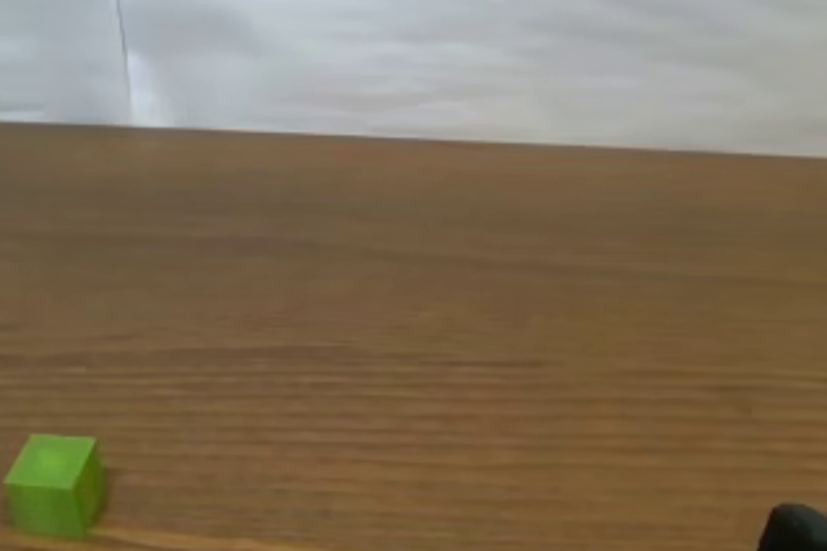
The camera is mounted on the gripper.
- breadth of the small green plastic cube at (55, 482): 34 mm
